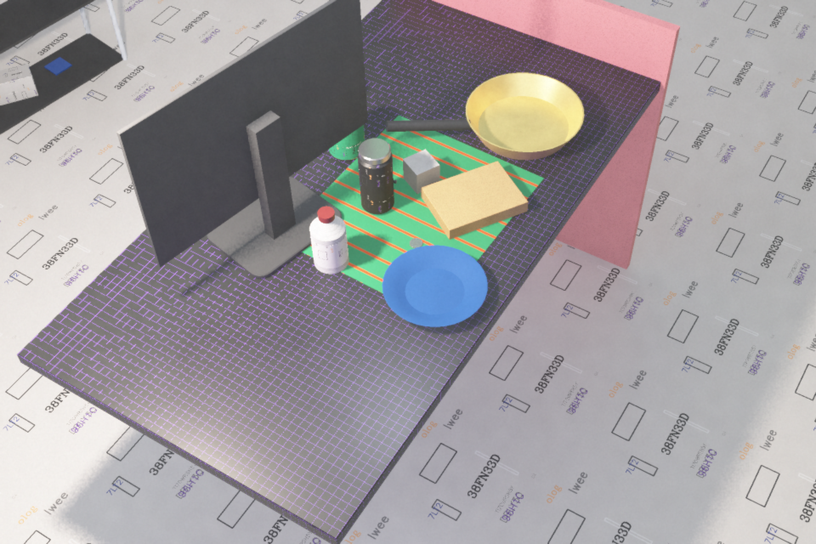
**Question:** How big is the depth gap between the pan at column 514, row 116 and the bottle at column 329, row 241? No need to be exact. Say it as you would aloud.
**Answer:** Thirty-three centimetres.

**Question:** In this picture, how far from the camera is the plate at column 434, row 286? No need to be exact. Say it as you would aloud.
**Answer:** One hundred ninety-five centimetres.

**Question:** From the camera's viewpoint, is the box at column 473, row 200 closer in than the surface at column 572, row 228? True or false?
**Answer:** True.

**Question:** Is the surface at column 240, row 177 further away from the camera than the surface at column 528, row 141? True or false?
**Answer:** False.

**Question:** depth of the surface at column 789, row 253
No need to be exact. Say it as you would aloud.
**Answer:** Two hundred eighty centimetres.

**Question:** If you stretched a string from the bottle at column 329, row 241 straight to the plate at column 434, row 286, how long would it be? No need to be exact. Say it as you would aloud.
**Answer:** Twenty-one centimetres.

